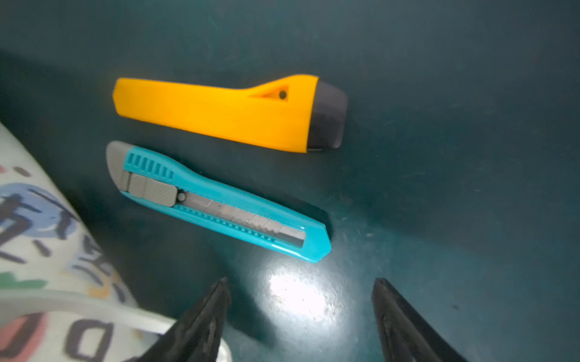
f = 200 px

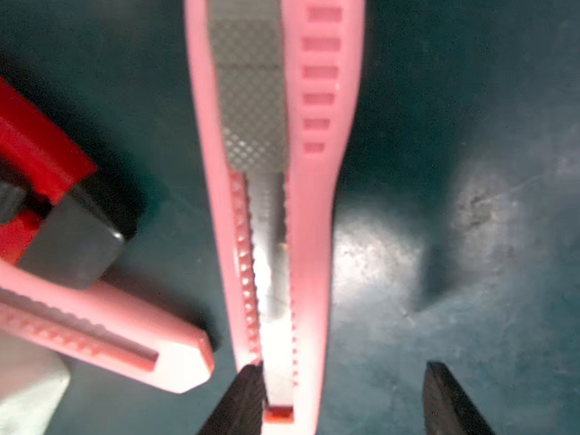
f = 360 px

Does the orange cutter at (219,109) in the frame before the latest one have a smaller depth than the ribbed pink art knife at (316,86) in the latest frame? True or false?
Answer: False.
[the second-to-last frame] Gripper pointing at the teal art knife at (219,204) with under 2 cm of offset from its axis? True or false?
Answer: False.
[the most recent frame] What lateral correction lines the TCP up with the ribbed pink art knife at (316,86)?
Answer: Left: 0.4 cm.
